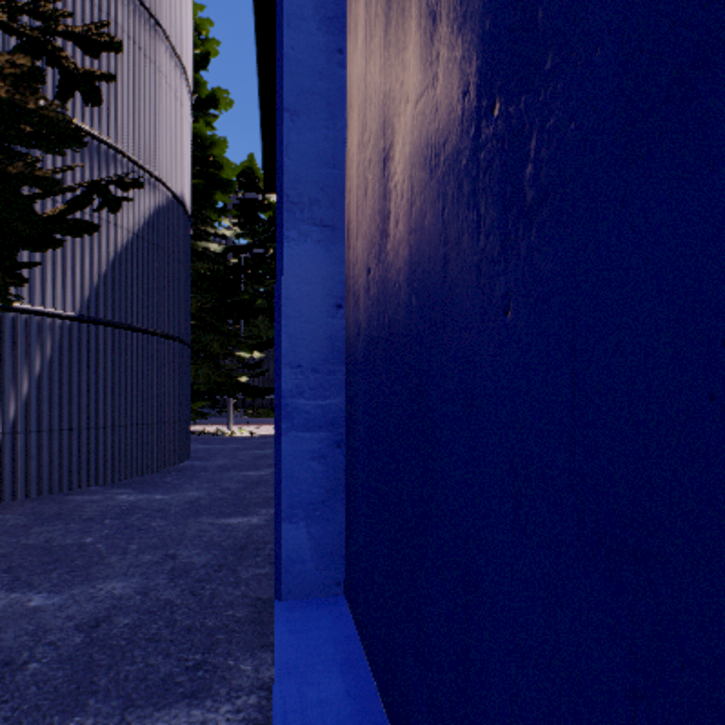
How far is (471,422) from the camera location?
150 cm

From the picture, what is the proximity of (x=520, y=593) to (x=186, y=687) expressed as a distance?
8.56ft

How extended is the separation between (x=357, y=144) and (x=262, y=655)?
10.5 feet

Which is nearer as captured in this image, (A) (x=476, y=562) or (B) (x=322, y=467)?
(A) (x=476, y=562)

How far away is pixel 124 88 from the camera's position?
1164 centimetres

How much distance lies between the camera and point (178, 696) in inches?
118

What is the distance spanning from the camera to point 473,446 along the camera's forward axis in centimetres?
148

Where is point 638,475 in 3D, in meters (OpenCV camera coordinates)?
(0.39, 0.16, 0.77)

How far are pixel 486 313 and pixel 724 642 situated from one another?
3.07 ft

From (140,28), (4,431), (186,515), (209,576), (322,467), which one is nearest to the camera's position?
(322,467)

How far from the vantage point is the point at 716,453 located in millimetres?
618

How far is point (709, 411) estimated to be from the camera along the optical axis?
0.63 metres

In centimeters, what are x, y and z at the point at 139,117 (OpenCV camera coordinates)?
(-408, -456, 1209)

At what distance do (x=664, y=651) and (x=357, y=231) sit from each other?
11.1 feet

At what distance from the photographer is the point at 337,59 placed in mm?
4530

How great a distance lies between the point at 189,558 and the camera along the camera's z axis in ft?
18.5

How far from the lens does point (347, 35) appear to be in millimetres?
4468

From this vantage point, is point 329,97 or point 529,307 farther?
point 329,97

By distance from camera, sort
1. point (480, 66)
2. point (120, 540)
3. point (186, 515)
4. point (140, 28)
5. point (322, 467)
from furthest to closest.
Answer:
point (140, 28), point (186, 515), point (120, 540), point (322, 467), point (480, 66)

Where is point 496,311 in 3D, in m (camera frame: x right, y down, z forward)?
(0.32, -0.12, 1.34)

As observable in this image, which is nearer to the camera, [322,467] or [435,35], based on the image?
[435,35]

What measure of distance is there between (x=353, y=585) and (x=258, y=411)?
36.5 metres

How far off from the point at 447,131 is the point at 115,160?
1089cm
